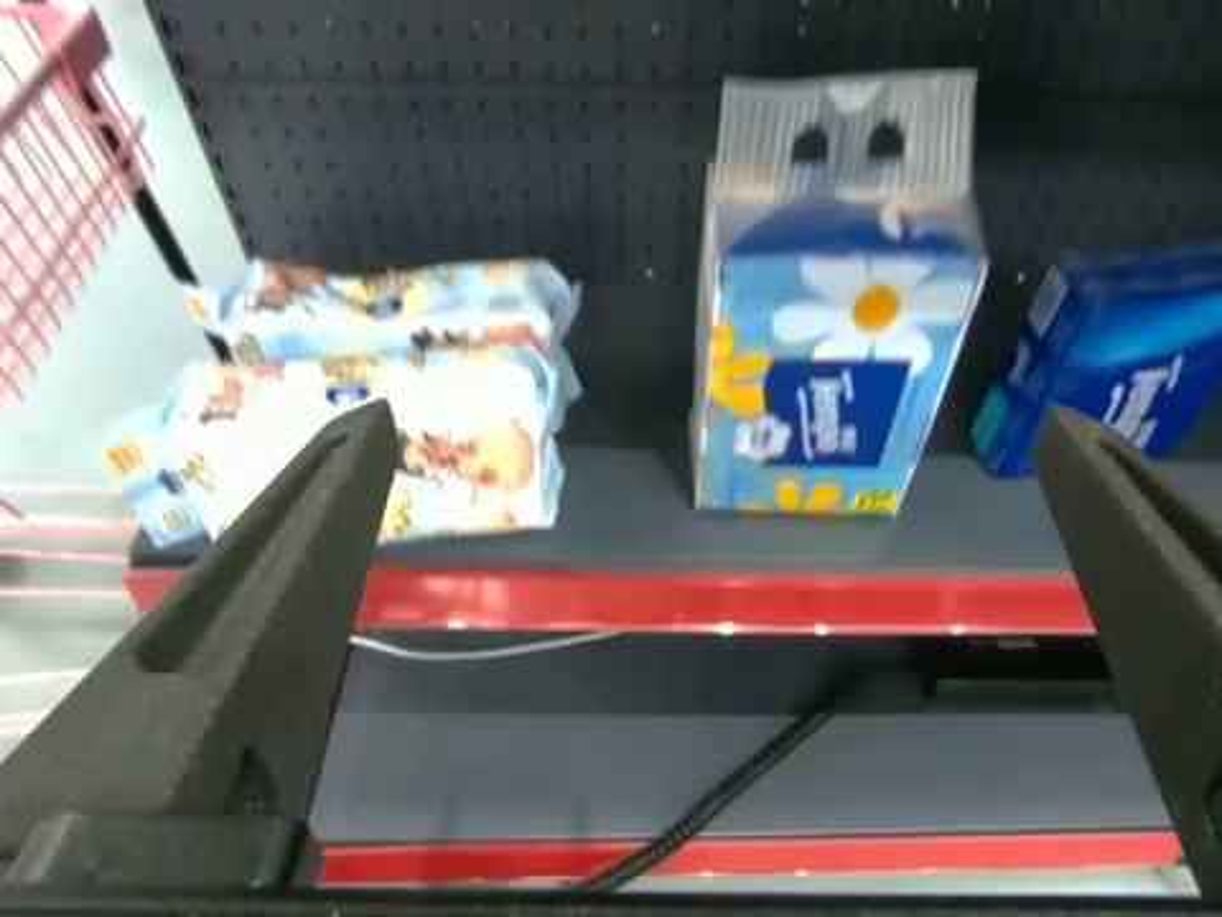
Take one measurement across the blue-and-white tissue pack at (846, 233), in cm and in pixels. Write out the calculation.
True size ≈ 26.0 cm
Edges: (829, 515), (856, 77)
Size in pixels = √((856 − 829)² + (515 − 77)²) = 439 px
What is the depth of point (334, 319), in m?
0.525
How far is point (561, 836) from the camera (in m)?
0.814
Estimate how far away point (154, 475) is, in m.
0.476
